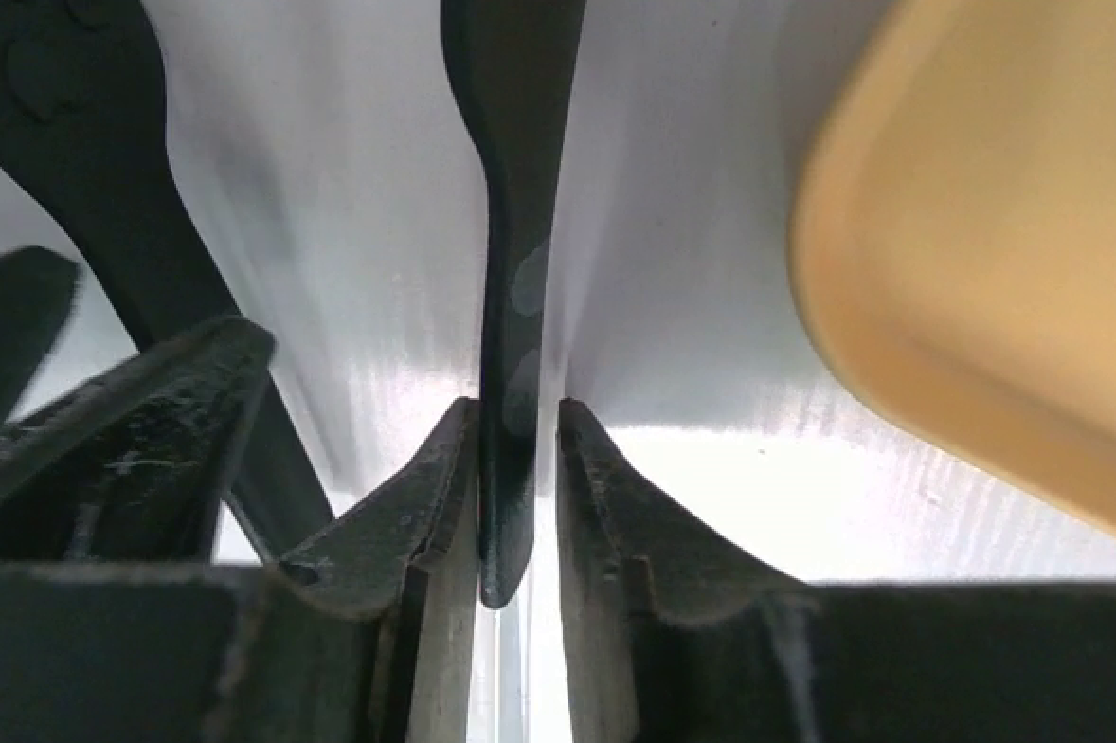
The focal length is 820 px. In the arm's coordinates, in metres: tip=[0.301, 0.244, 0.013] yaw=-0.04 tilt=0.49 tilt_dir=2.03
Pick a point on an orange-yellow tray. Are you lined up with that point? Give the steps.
Orange-yellow tray: at (1062, 220)
Going straight down, the gripper lands at: (521, 413)
Error right in the image ≈ 0.079 m
Error up in the image ≈ 0.043 m
Image right, in the arm's axes = (cos(yaw), sin(yaw)) = (cos(-0.04), sin(-0.04)) = (0.999, -0.040)
Image up, in the arm's axes = (-sin(yaw), cos(yaw)) = (0.040, 0.999)
Move = error right * image right + error up * image up = 0.079 * (0.999, -0.040) + 0.043 * (0.040, 0.999) = (0.081, 0.040) m
Goal = tip + move = (0.301, 0.244) + (0.081, 0.040) = (0.382, 0.284) m
Length of the move = sqrt(0.081^2 + 0.040^2) = 0.090 m
Lined up (within 0.02 m)? 0.090 >= 0.02, so no
